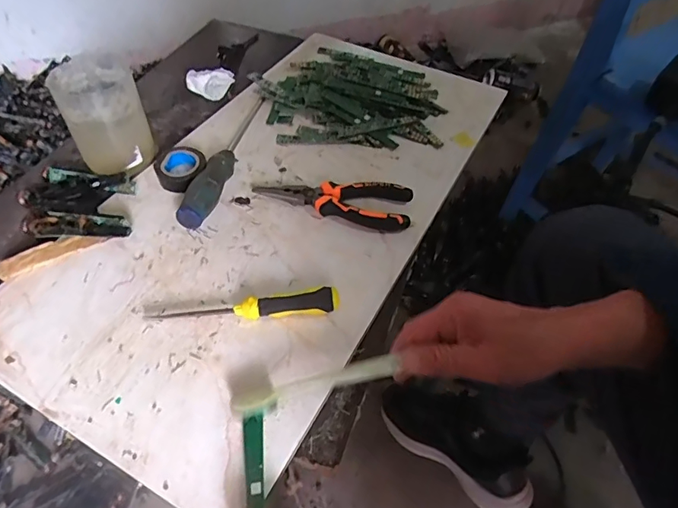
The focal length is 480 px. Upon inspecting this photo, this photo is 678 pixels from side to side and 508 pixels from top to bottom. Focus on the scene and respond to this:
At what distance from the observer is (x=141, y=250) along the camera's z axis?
43.8 cm

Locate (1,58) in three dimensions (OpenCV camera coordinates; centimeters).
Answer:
(-81.1, -46.9, 114.8)

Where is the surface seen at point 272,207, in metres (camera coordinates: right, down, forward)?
(-0.067, -0.047, 0.481)

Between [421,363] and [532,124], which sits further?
[532,124]

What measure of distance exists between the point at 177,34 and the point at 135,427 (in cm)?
111.4

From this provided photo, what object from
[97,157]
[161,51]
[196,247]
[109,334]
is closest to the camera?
[109,334]

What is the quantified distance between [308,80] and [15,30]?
3.114 ft

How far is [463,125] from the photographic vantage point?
568 millimetres

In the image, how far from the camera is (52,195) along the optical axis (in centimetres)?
46.6

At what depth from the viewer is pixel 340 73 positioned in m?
0.59

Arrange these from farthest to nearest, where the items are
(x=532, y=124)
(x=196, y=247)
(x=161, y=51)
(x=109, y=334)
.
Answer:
(x=161, y=51)
(x=532, y=124)
(x=196, y=247)
(x=109, y=334)

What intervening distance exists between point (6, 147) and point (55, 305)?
0.86 meters

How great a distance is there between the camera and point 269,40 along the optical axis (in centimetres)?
71.4

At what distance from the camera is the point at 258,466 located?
0.32m

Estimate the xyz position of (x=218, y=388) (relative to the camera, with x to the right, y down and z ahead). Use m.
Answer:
(-0.091, 0.101, 0.361)

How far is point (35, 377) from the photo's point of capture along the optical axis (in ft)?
1.18

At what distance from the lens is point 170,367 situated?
0.37m

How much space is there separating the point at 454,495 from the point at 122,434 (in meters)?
0.55

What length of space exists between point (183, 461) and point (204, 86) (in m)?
0.45

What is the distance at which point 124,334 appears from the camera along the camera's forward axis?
387mm

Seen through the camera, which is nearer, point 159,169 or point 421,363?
point 421,363

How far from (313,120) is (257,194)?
0.13 meters

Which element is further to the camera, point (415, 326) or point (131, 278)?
point (131, 278)
